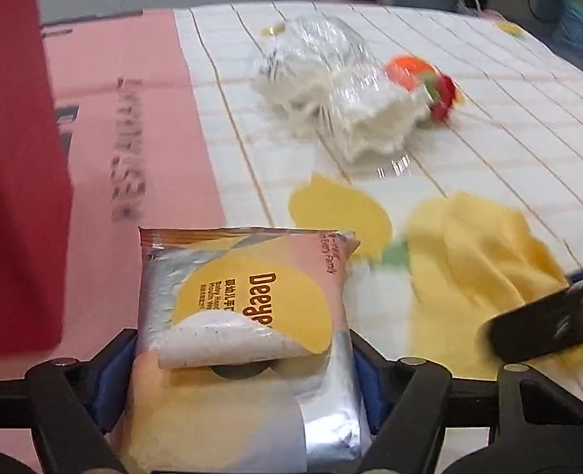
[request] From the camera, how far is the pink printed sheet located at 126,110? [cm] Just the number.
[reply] 28.5
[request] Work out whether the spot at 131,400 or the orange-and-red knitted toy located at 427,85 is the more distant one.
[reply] orange-and-red knitted toy located at 427,85
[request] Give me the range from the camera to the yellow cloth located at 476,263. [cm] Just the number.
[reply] 18.3
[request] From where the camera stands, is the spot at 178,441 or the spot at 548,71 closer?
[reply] spot at 178,441
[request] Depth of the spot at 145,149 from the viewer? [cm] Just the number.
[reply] 25.1
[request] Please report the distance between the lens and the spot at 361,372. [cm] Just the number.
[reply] 11.4
